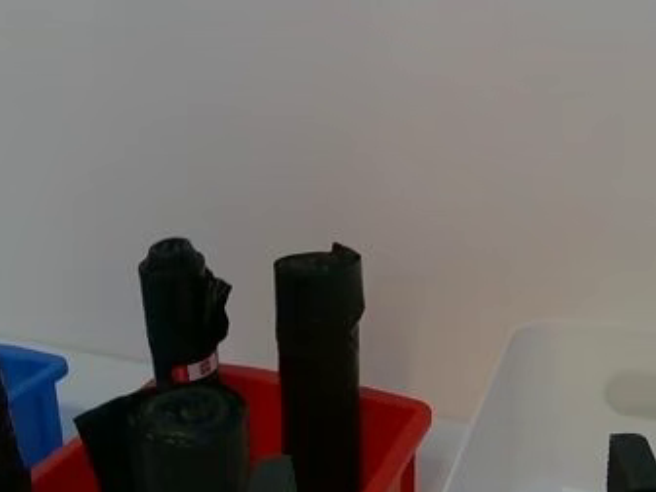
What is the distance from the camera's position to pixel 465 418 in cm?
57.1

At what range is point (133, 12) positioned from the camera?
0.572 m

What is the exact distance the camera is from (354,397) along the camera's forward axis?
17.48 inches

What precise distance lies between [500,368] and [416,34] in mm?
220

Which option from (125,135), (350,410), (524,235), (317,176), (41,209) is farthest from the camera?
(41,209)

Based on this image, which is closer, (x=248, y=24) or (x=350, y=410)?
(x=350, y=410)

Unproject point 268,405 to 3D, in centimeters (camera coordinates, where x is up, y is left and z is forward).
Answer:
(-10.0, 3.6, 49.7)

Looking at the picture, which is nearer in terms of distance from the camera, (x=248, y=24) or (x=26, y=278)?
(x=248, y=24)

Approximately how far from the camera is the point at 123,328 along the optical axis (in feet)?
2.211

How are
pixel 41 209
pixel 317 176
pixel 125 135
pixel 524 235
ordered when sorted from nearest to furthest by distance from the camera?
pixel 524 235, pixel 317 176, pixel 125 135, pixel 41 209

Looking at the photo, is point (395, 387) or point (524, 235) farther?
point (395, 387)

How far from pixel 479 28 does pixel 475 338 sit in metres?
0.216

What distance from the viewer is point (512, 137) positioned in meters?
0.484

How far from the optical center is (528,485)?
0.474 metres

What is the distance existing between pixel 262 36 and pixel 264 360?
0.821 ft

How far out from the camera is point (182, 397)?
11.64 inches

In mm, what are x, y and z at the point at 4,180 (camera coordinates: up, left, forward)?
(54, 263, 672)

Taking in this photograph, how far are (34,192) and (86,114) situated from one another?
0.092 meters

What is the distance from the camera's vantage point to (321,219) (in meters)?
0.563

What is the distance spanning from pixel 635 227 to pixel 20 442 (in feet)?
1.351

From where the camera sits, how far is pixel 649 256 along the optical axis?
18.60 inches

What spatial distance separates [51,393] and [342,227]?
0.720 ft

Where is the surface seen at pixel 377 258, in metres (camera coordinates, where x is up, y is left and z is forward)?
(-0.009, -0.037, 0.554)
